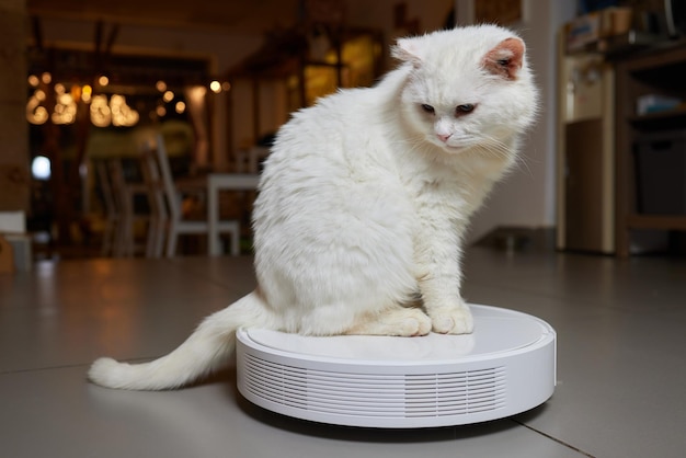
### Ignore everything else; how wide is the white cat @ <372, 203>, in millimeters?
291 mm

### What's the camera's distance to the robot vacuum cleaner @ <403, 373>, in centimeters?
94.5 cm

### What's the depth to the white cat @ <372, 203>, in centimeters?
106.5 cm

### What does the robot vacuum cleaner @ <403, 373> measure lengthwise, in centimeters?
31.1 cm

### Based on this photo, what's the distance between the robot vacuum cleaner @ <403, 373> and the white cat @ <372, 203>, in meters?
0.206 m

